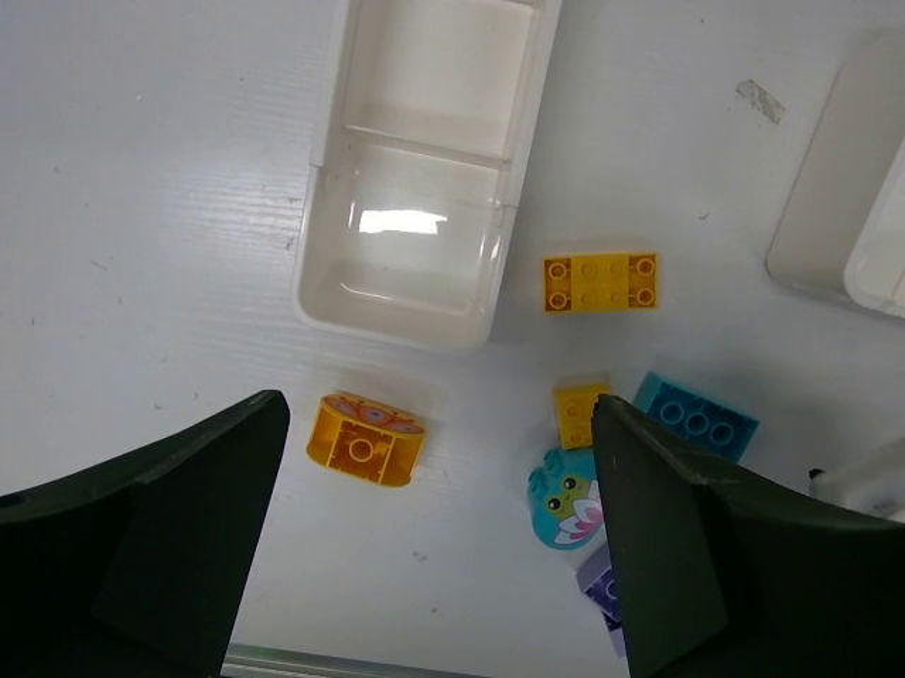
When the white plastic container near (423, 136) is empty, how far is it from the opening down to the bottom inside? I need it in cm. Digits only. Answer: 5.7
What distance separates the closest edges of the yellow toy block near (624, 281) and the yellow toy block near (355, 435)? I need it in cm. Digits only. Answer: 9.3
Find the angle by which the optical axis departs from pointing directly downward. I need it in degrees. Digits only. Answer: 10
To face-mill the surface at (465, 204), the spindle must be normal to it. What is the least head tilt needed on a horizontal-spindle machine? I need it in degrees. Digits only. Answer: 89
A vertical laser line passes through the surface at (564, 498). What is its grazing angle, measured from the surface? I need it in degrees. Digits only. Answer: 88
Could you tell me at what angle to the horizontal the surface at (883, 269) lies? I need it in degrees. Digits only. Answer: 1
